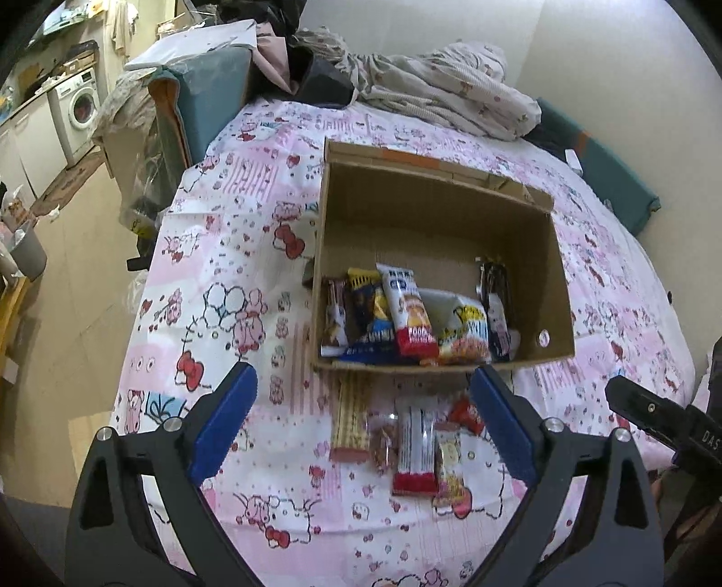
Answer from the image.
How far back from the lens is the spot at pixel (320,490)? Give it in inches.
7.9 inches.
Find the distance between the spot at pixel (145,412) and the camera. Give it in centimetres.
20.0 centimetres.
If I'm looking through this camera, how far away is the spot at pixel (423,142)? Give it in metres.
0.657 metres.
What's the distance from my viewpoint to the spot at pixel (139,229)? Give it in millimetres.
527 millimetres.
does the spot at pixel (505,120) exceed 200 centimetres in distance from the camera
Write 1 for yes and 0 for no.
0
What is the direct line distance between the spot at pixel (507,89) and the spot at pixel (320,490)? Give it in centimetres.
121.1 centimetres.
